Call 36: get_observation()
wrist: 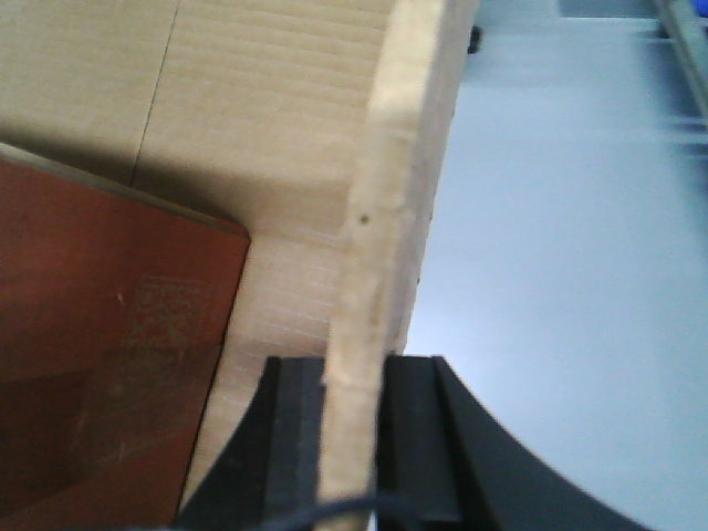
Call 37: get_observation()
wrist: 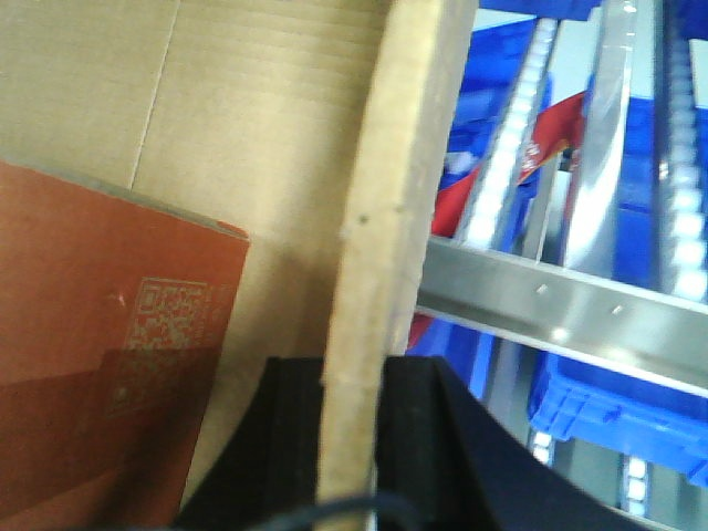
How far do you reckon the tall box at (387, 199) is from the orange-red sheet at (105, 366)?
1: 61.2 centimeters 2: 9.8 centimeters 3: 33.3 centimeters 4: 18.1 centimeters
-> 2
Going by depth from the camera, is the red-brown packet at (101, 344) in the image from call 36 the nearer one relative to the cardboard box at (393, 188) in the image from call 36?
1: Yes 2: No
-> 2
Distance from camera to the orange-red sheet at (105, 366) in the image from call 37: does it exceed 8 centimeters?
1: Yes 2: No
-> 1
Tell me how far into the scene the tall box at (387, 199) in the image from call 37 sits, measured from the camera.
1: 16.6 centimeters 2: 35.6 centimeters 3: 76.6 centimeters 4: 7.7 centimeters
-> 4
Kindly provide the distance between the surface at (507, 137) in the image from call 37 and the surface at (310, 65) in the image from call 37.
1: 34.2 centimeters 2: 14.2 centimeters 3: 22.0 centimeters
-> 1
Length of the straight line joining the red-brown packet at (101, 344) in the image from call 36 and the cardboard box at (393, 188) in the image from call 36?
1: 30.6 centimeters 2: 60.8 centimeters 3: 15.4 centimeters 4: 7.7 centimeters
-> 3
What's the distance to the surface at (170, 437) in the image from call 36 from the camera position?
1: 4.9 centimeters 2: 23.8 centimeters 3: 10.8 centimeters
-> 2
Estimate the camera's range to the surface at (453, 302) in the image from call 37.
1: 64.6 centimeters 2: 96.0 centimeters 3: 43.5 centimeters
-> 3
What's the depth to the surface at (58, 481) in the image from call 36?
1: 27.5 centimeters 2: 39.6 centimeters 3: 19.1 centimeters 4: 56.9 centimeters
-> 3
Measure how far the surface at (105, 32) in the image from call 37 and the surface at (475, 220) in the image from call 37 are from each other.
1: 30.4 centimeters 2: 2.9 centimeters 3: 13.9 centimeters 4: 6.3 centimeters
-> 1
